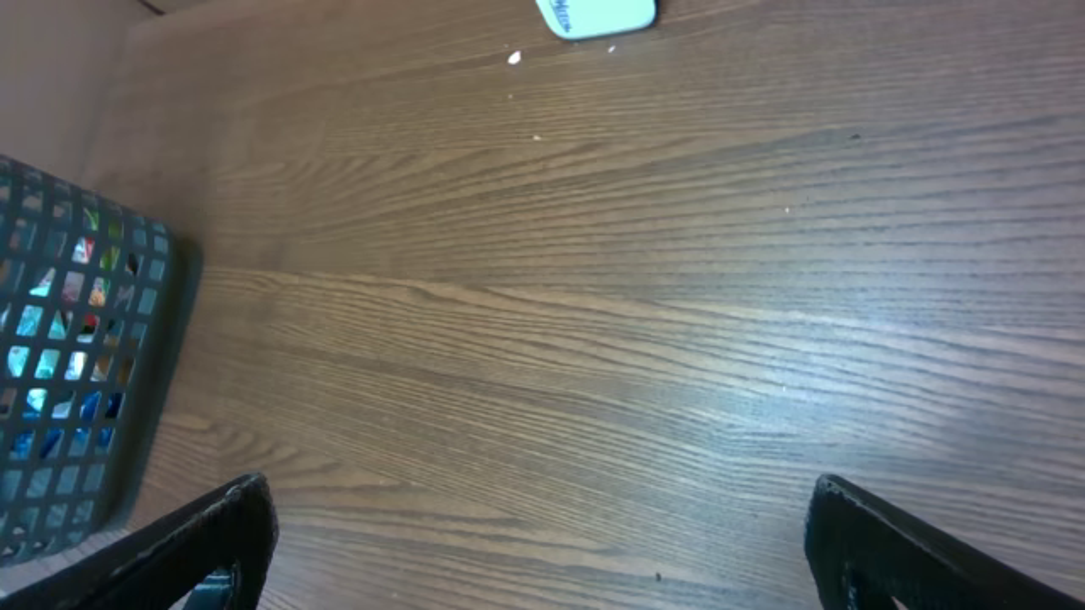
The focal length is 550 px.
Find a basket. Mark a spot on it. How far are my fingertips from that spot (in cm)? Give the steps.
Where the fingertips would meet: at (536, 504), depth ≈ 9.5 cm
Basket: at (95, 265), depth ≈ 52.1 cm
Forward = object depth - fingertip depth = 52.1 - 9.5 = 42.6 cm
Right of the fingertips ≈ -42.3 cm
Down from the fingertips ≈ -7.0 cm
Distance = sqrt(forward^2 + right^2 + down^2) = sqrt(42.6^2 + (-42.3)^2 + (-7.0)^2) = 60.4 cm
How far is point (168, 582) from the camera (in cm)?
6.9
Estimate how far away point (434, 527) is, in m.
0.416
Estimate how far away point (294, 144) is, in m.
0.599
